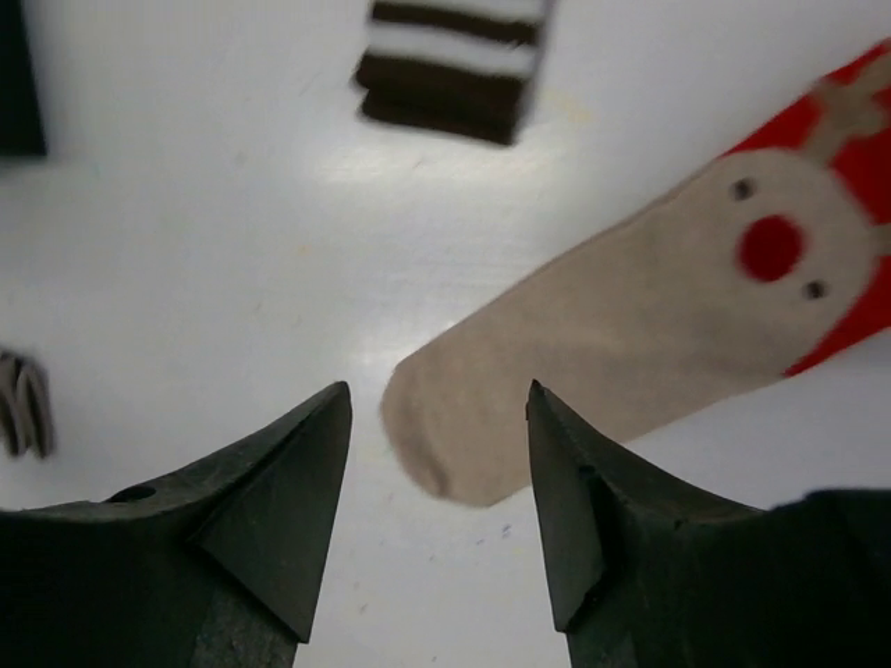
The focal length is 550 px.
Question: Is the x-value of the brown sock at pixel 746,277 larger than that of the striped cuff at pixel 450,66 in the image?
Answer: yes

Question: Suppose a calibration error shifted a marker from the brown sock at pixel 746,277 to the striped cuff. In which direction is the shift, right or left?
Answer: left

